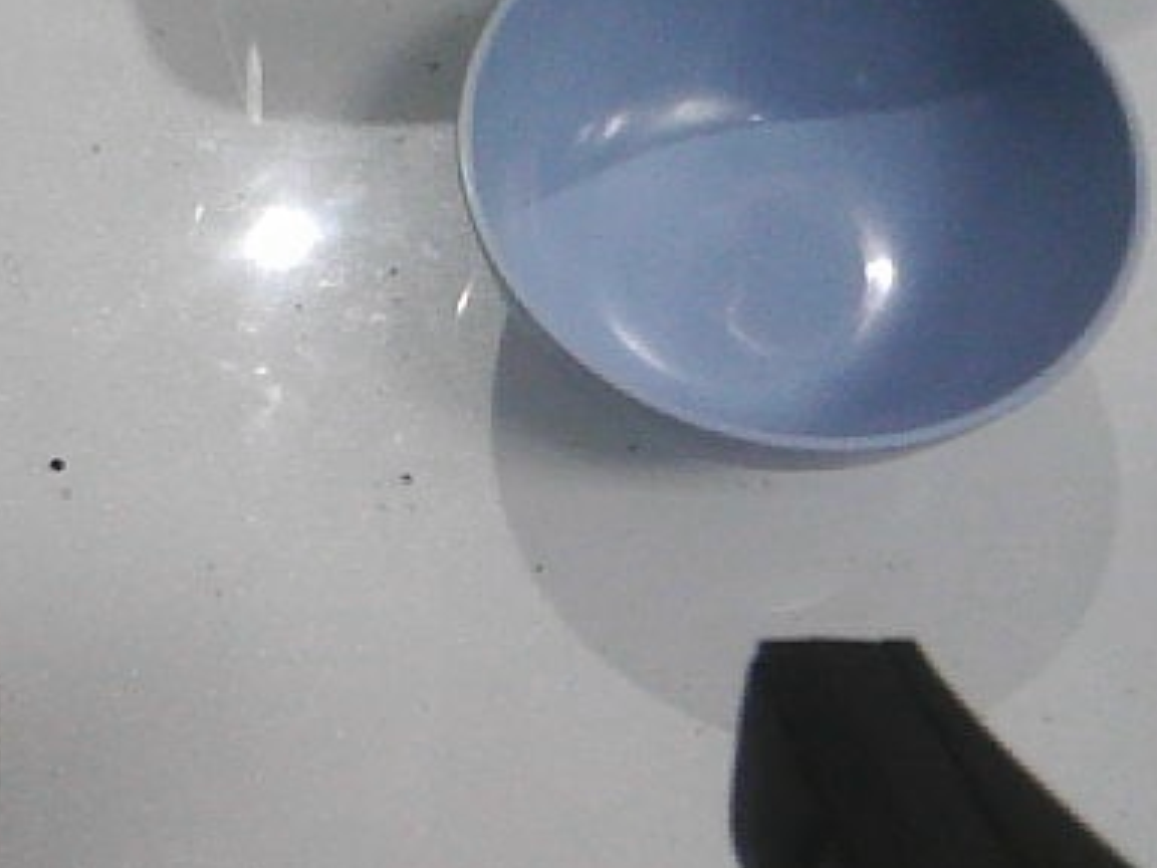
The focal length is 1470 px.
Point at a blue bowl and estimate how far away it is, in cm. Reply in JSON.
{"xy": [796, 158], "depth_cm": 35.3}
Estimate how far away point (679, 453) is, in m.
0.327
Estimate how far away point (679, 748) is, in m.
0.300
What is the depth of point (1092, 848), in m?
0.084
